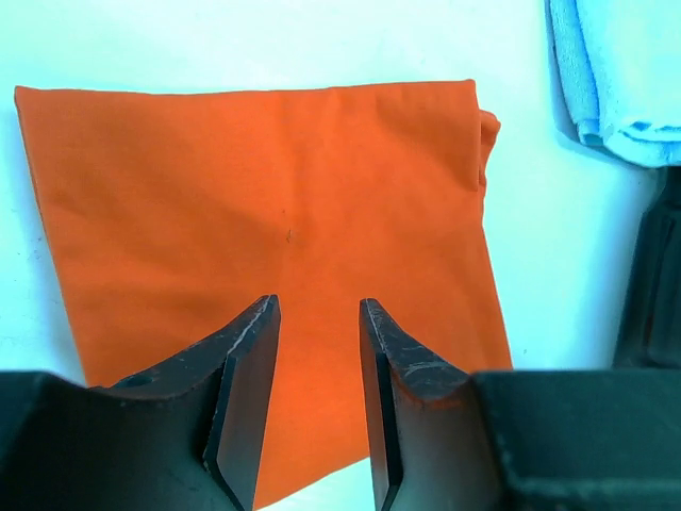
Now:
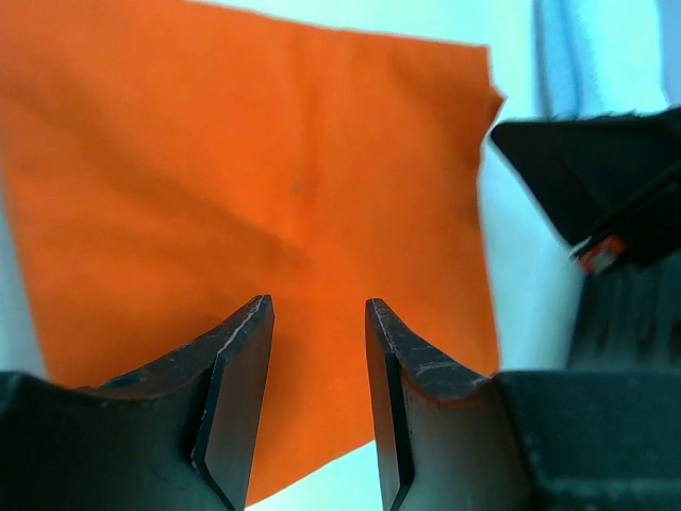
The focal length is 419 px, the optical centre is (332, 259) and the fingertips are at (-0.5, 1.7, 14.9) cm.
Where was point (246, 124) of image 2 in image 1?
[240, 187]
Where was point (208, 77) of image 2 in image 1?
[205, 153]
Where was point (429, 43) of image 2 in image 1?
[414, 85]
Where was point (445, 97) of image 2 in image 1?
[435, 132]
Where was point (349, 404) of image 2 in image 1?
[349, 421]
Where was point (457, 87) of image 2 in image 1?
[446, 121]
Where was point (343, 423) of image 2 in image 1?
[344, 438]
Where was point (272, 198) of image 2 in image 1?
[268, 246]
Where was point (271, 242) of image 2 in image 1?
[270, 284]
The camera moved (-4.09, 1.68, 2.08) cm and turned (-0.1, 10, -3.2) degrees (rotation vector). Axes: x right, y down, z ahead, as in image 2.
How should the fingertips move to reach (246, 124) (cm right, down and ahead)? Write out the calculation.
In image 1: (240, 187)
Lens distortion: small
Without the rotation = (240, 187) rotated by (0.1, -10, 3.2) degrees = (164, 175)
Disparity in x = 164 − 246 = -82 px
Pixels from centre = 164 − 332 = -168 px
Depth = (focal length × move right − pixels from centre × move ahead) / disparity = (419 × (-4.09) − (-168) × 2.08) / (-82) = (-1713.71 − (-349.44)) / (-82) = -1364.27 / (-82) = 16.6 cm
Right of the camera = (x − centre x) × depth / focal length = (246 − 332) × 16.6 / 419 = -3.4 cm
Down from the camera = (y − centre y) × depth / focal length = (124 − 259) × 16.6 / 419 = -5.3 cm
From the fingertips = (right, down, depth) − fingertips = (-3.4, -5.3, 16.6) − (-0.5, 1.7, 14.9) = (-2.9, -7.0, 1.7) cm
Is that point where the fingertips would close? no
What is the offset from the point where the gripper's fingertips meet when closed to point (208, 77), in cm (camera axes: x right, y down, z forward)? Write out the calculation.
In image 1: (205, 153)
Lens distortion: small
Without the rotation = (205, 153) rotated by (0.1, -10, 3.2) degrees = (127, 135)
Disparity in x = 127 − 208 = -81 px
Pixels from centre = 127 − 332 = -205 px
Depth = (focal length × move right − pixels from centre × move ahead) / disparity = (419 × (-4.09) − (-205) × 2.08) / (-81) = (-1713.71 − (-426.4)) / (-81) = -1287.31 / (-81) = 15.9 cm
Right of the camera = (x − centre x) × depth / focal length = (208 − 332) × 15.9 / 419 = -4.7 cm
Down from the camera = (y − centre y) × depth / focal length = (77 − 259) × 15.9 / 419 = -6.9 cm
From the fingertips = (right, down, depth) − fingertips = (-4.7, -6.9, 15.9) − (-0.5, 1.7, 14.9) = (-4.2, -8.6, 1.0) cm
Is that point where the fingertips would close? no
